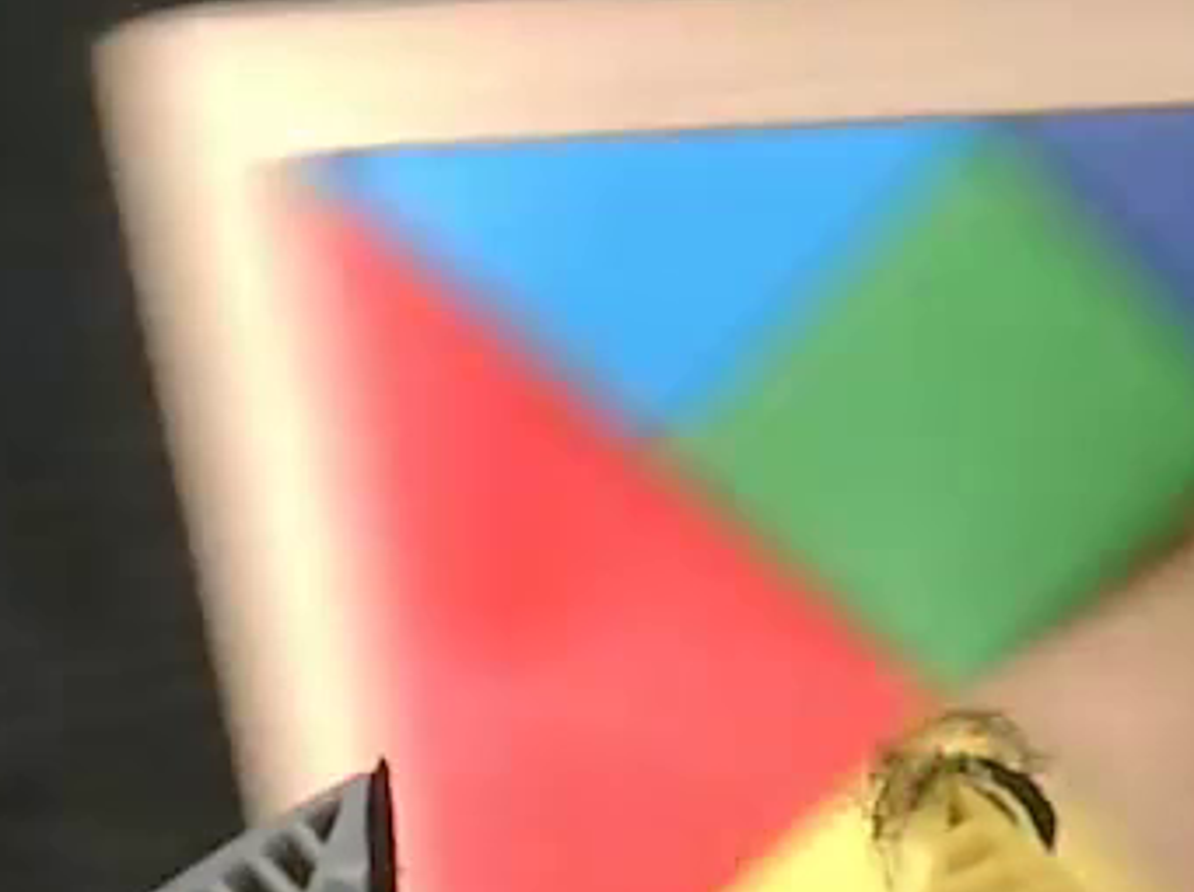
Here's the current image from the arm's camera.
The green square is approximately 3 cm in width.
